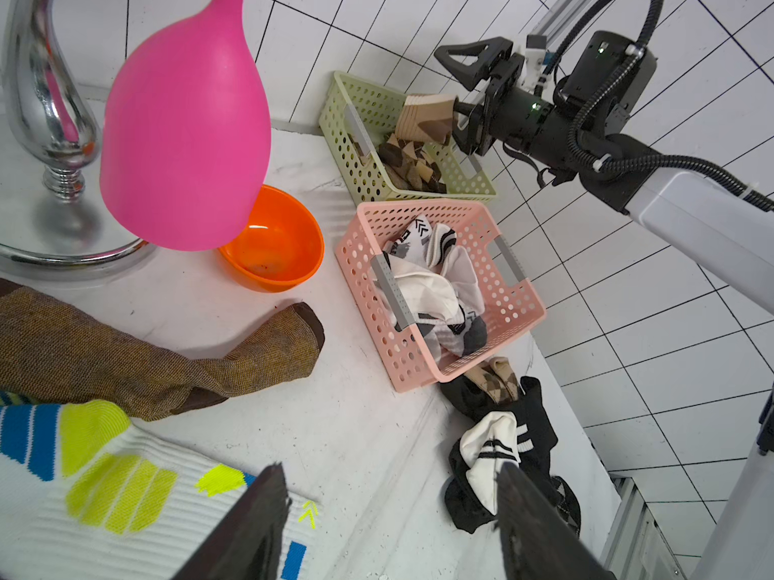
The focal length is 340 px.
<question>Filling the blank in 'the brown sock at (87,342) is to the ___ of the tan striped sock at (426,117)', which word makes it false, left or right?</question>
<answer>Right.</answer>
<question>Would the left-right distance between the tan striped sock at (426,117) and the brown sock at (87,342) start shrinking if the tan striped sock at (426,117) rolled toward the right of the picture?</question>
<answer>No.</answer>
